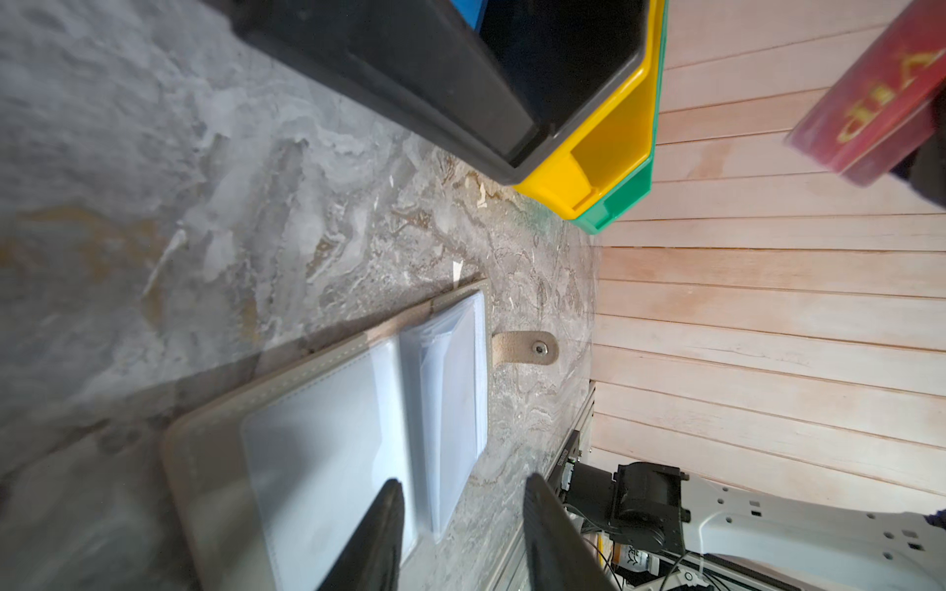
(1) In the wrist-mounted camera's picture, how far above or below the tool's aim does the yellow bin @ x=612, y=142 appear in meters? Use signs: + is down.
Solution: -0.079
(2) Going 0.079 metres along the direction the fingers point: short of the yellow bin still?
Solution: yes
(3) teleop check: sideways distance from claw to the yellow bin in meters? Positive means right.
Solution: 0.109
